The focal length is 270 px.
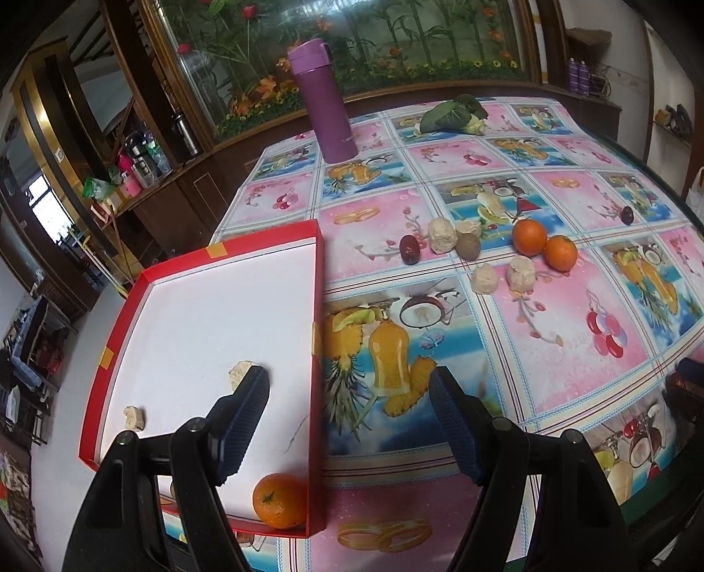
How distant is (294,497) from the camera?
4.39 inches

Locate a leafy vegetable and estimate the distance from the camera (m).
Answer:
(452, 114), 0.390 m

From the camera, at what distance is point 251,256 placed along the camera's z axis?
290 millimetres

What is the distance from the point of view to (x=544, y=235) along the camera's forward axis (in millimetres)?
184

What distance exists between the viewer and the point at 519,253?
0.209 m

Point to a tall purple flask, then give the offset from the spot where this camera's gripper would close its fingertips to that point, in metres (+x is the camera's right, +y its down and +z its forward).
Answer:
[328,101], offset (-0.034, -0.348, 0.219)

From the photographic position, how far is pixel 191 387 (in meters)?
0.196

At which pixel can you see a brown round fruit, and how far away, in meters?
(467,245), 0.212 meters

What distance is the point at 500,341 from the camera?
16.7cm

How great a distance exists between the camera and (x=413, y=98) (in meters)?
1.001

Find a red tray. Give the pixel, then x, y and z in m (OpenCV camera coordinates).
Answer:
(317, 282), at (-0.025, -0.012, 0.213)

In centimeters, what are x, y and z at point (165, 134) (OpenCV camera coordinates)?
(-102.2, -90.9, 104.1)

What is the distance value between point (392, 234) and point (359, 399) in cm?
16.8

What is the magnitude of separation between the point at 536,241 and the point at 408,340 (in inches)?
5.47

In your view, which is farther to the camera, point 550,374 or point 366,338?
point 366,338

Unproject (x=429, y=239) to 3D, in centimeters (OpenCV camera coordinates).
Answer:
(7.2, -5.3, 23.2)

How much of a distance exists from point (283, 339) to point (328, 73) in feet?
1.293

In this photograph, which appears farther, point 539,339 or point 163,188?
point 163,188

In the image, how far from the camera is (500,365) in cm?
15.6

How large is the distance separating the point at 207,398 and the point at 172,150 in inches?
62.07

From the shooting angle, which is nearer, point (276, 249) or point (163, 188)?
point (276, 249)

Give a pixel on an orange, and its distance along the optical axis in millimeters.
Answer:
(280,501), 108 millimeters
